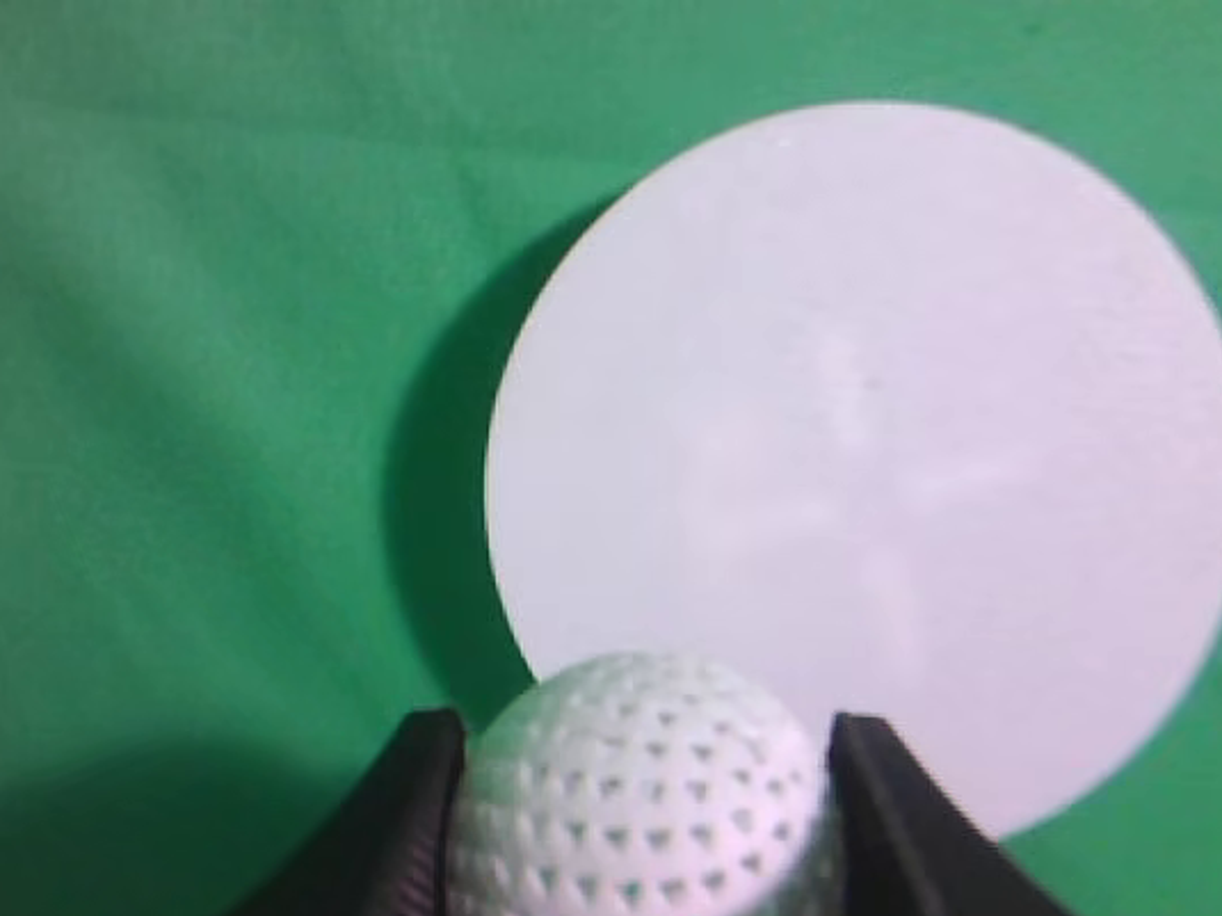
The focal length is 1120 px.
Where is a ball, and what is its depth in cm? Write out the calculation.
Location: (647, 892)
Edge pixels: (451, 866), (841, 866)
Size in the image = 841 − 451 = 390 px
Actual size ≈ 3.4 cm
Distance from the camera = focal length × actual size / size in the image = 1120 × 3.4 / 390 = 9.8 cm
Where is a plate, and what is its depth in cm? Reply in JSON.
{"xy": [887, 432], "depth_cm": 17.8}
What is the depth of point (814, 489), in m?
0.180
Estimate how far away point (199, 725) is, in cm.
20.2
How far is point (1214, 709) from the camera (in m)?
0.181
